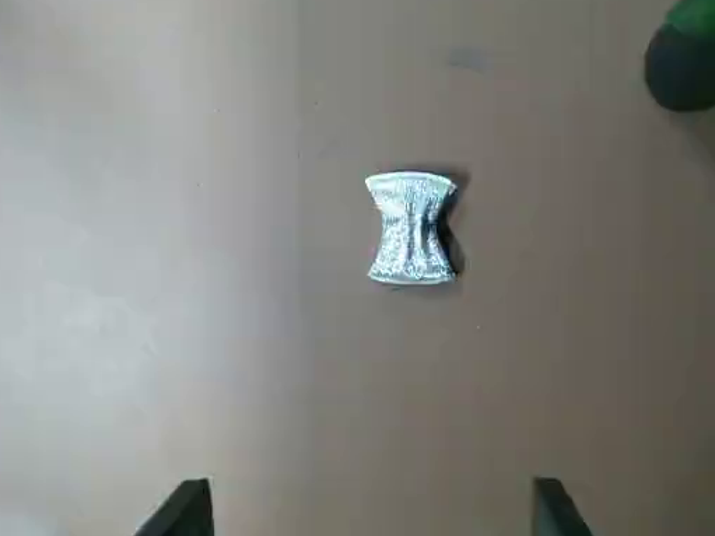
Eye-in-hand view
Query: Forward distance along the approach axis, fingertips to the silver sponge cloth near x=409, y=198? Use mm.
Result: 430
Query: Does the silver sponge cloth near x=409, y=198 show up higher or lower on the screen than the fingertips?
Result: higher
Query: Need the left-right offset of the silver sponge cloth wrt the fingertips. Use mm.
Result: right 10
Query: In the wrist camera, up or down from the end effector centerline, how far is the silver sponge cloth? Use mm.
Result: up 107
